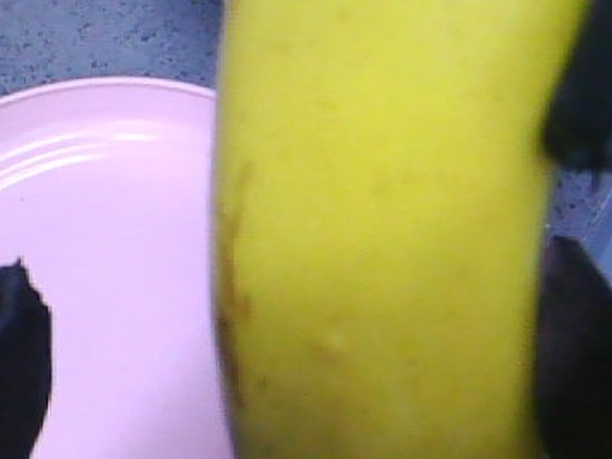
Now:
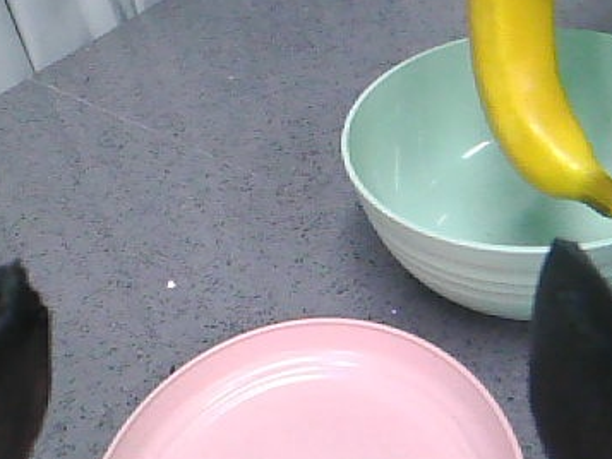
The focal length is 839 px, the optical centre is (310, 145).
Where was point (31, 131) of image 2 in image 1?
out of view
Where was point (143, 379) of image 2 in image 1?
out of view
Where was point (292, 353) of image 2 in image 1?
[69, 125]
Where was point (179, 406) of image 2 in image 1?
out of view
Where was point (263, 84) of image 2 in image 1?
out of view
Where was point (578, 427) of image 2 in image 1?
on the gripper
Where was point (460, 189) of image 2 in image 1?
out of view
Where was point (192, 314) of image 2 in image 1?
out of view
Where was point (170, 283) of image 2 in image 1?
out of view
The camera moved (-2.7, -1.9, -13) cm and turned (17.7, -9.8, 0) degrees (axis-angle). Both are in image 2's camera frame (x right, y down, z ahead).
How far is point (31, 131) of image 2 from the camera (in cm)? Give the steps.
In image 1: out of view, so can't triangulate
Depth ~ 72.1 cm
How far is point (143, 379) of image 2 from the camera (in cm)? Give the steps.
In image 1: out of view, so can't triangulate
Depth ~ 47.3 cm
